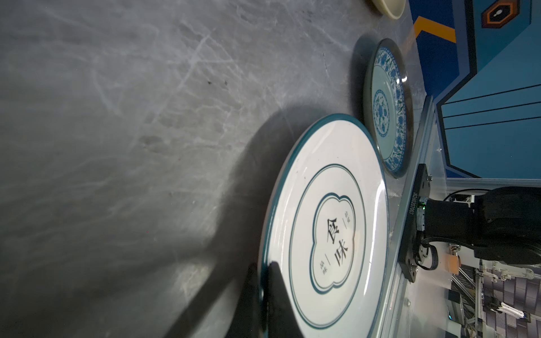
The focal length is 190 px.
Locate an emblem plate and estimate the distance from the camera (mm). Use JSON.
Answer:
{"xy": [325, 222], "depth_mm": 144}

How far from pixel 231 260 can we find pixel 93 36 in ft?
0.343

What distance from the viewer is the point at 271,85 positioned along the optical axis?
121mm

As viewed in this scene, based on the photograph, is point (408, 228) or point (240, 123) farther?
point (408, 228)

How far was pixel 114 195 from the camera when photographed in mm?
70

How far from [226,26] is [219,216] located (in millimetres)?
94

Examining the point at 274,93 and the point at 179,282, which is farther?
the point at 274,93

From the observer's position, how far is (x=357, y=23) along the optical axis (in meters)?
0.204

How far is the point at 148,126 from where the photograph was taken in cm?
7.7

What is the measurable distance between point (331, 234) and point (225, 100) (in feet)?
0.400

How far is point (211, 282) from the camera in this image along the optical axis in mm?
93

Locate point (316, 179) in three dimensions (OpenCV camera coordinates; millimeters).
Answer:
(37, 9, 133)

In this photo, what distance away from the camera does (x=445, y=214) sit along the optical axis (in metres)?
0.294

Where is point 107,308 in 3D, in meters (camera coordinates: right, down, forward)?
(-0.056, 0.048, 0.068)

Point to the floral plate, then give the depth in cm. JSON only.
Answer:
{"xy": [386, 108], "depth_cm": 24.9}

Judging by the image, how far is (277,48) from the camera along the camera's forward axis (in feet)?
0.410

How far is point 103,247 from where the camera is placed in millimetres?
68

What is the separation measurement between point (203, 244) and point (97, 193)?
0.046 meters

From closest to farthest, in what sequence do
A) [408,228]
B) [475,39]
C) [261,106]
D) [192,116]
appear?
[192,116], [261,106], [408,228], [475,39]
